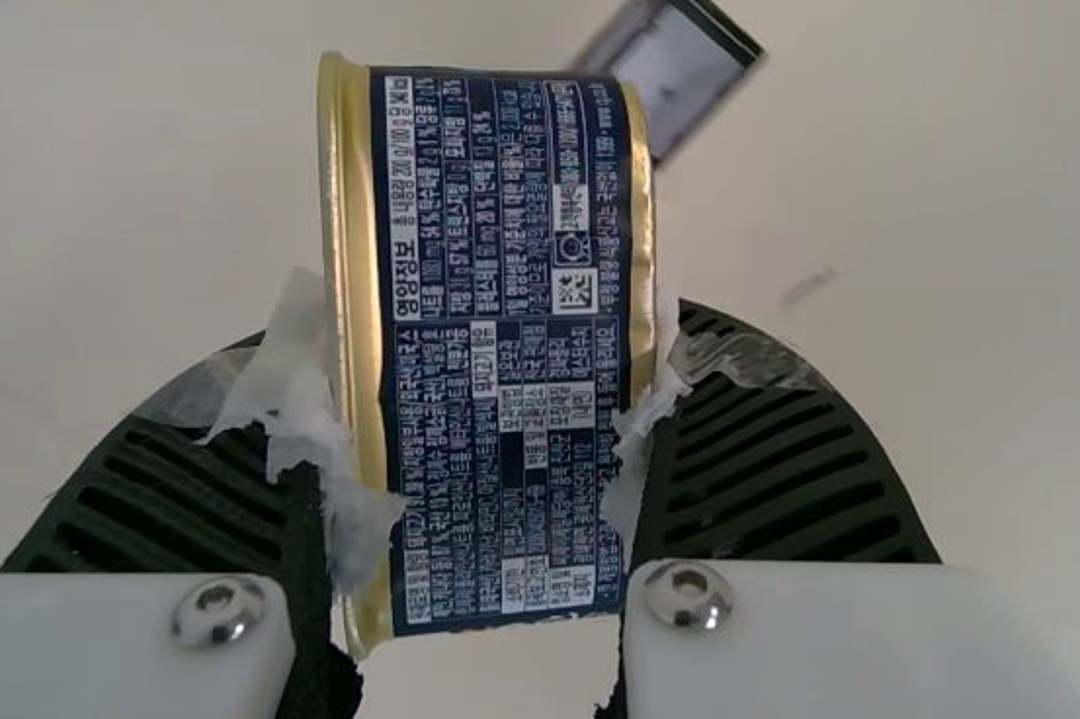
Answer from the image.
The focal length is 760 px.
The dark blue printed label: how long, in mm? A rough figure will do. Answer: approximately 80 mm
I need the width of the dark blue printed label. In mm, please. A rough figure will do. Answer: approximately 34 mm
